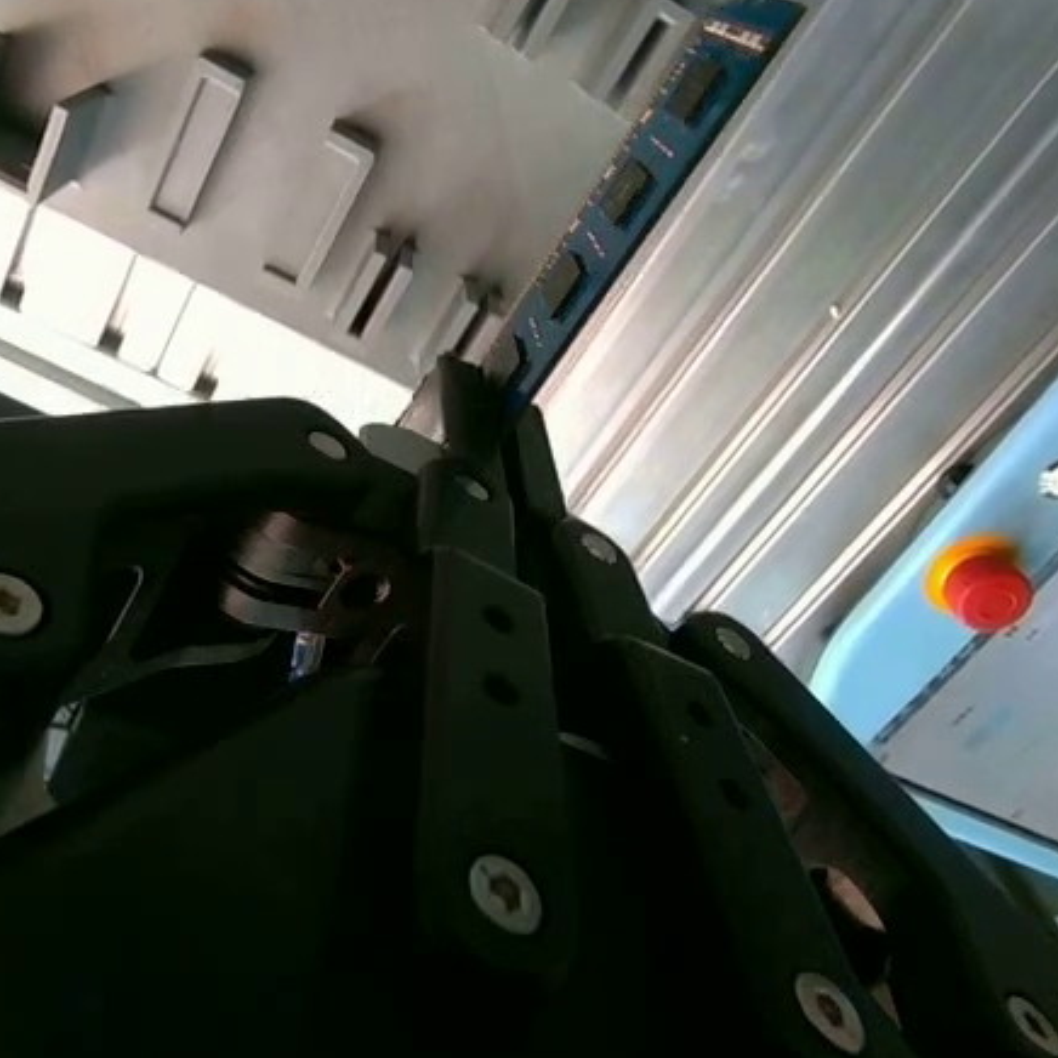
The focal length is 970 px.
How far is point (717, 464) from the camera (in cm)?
39.7
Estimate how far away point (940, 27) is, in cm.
31.2
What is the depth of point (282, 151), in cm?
32.9
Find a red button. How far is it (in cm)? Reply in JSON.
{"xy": [986, 586], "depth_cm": 36.2}
